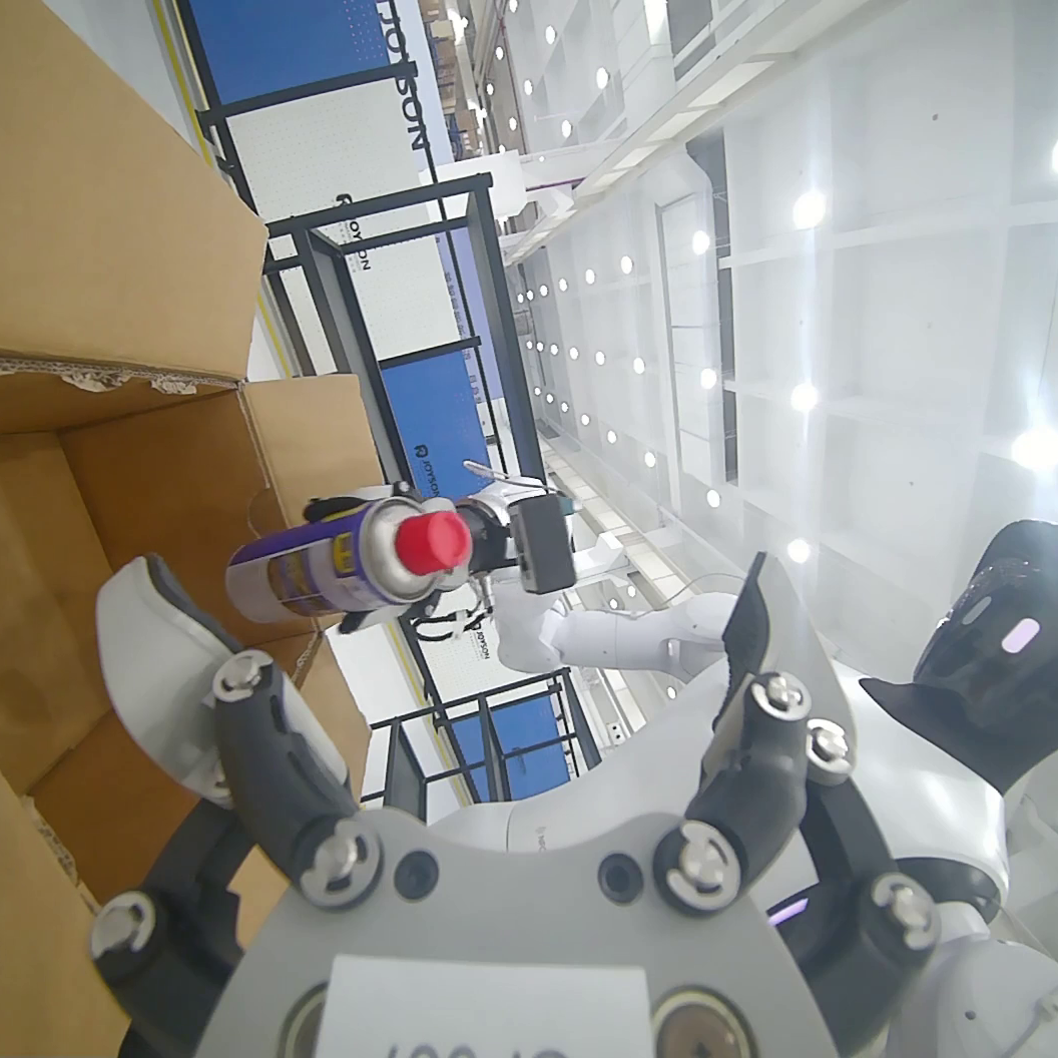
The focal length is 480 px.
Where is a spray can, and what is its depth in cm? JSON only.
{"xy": [383, 552], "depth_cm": 25.7}
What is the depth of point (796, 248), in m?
4.81
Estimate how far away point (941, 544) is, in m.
4.28
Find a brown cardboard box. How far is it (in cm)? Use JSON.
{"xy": [84, 270], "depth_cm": 19.2}
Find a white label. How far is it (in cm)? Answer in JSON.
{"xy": [445, 1001], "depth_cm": 5.1}
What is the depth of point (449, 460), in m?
3.15
